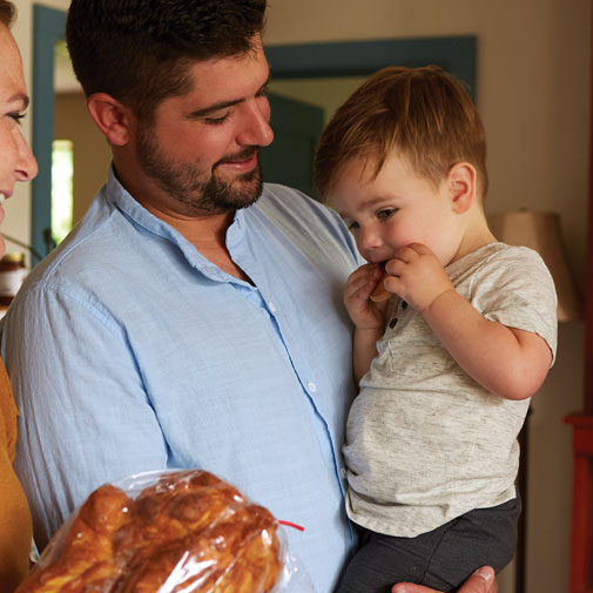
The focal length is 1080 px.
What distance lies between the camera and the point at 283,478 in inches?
54.7

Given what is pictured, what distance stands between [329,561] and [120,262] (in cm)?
49

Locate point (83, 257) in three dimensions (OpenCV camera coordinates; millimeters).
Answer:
(-269, -49, 1370)

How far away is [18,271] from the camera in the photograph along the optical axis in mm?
3251

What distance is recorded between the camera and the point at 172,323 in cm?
138

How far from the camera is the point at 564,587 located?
4.08 meters

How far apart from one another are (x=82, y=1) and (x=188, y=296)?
17.6 inches

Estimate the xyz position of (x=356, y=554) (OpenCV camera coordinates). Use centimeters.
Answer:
(8, 36, 148)

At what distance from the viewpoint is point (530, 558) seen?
13.5 feet

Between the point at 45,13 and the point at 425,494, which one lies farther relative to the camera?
the point at 45,13

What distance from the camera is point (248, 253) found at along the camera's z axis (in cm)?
156

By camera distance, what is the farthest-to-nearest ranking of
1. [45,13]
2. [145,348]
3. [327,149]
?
[45,13]
[327,149]
[145,348]

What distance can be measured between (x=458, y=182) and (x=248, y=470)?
53 cm

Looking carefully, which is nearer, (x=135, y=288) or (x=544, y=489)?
(x=135, y=288)

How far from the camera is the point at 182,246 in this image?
1439mm

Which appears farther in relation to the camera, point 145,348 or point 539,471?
point 539,471

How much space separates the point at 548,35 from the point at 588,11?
0.54ft

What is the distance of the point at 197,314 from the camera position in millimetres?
1415

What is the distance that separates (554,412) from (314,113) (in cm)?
210

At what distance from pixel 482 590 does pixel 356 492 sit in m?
0.21

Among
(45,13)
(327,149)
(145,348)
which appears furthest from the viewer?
(45,13)

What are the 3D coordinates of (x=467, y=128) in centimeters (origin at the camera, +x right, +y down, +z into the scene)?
(25, -24, 157)

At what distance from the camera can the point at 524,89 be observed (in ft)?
13.4
